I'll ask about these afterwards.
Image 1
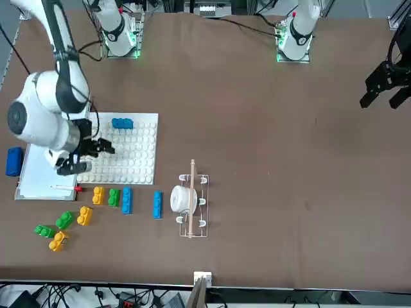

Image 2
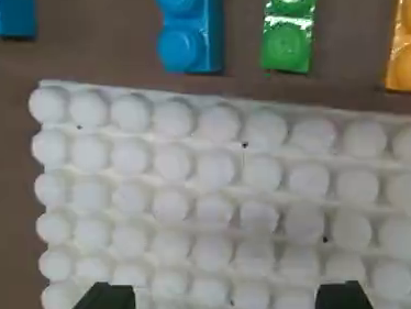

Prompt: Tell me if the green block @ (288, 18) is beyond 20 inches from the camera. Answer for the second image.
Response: No.

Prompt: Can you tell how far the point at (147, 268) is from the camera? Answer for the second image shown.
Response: 13.1 inches.

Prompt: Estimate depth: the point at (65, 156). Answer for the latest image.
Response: 12.7 inches.

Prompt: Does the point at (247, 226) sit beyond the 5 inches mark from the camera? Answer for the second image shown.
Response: Yes.

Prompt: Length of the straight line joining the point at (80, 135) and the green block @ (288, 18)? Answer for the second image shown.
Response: 6.6 inches.

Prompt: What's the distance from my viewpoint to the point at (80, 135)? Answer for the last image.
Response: 12.4 inches.

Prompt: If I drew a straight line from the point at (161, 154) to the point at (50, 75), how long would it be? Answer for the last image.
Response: 4.8 inches.

